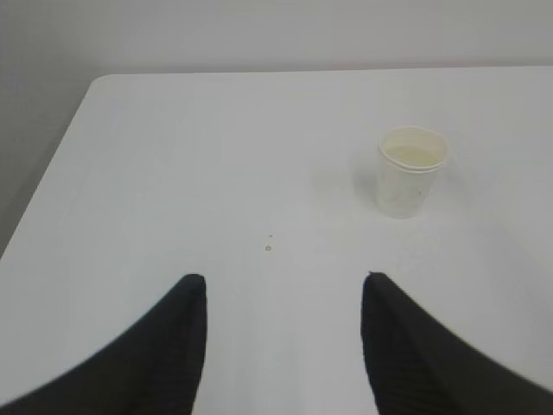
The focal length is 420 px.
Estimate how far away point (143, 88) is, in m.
0.702
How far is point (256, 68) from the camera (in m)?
0.753
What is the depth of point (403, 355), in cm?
8.7
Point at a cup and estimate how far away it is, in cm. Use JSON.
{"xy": [413, 151], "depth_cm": 49.7}
